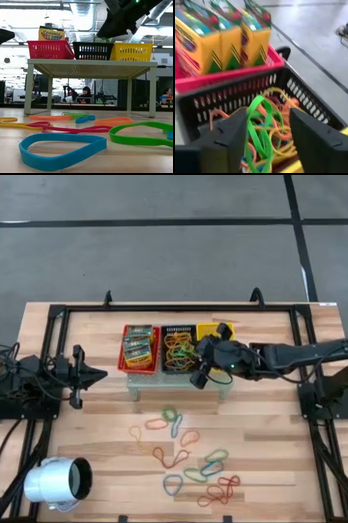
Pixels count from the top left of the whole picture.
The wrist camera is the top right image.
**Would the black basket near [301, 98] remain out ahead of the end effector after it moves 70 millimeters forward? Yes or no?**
yes

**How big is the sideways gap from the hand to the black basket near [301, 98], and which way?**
right by 2.1 inches

